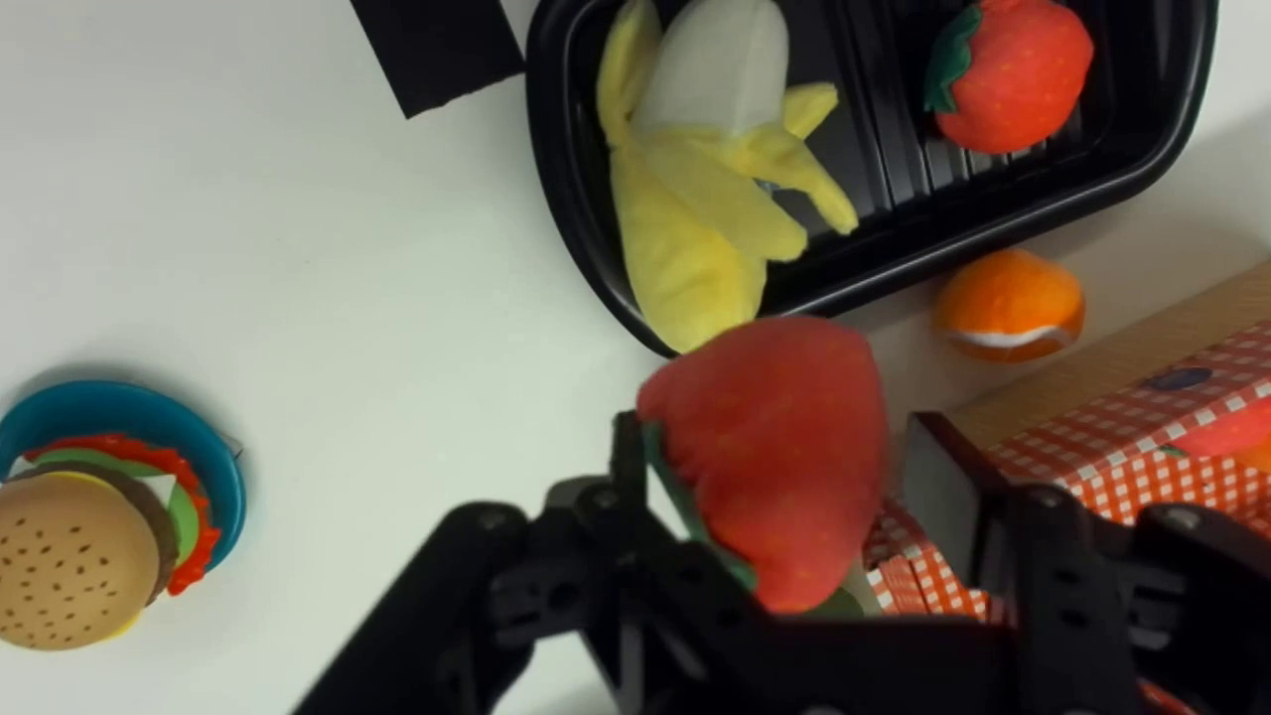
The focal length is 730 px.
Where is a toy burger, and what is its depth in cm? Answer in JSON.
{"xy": [121, 490], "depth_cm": 27.1}
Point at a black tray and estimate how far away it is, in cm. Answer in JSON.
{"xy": [950, 202], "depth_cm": 30.7}
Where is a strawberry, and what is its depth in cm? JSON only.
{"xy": [1013, 56], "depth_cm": 24.8}
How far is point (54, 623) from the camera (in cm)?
25.6
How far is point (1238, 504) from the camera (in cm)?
37.3
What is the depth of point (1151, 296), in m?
0.336
